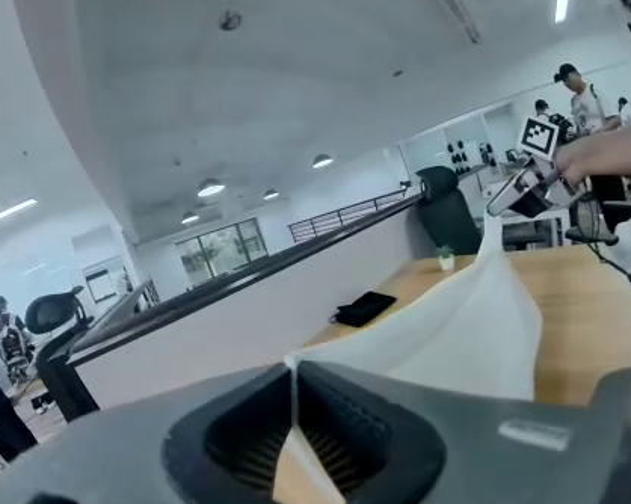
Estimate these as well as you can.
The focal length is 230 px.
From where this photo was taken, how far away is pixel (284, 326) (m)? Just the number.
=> 0.61
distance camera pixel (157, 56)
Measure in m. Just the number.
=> 1.85
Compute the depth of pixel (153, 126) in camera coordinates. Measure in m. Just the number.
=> 2.95
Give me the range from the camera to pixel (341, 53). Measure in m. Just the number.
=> 3.15
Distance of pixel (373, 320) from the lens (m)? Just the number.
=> 0.67
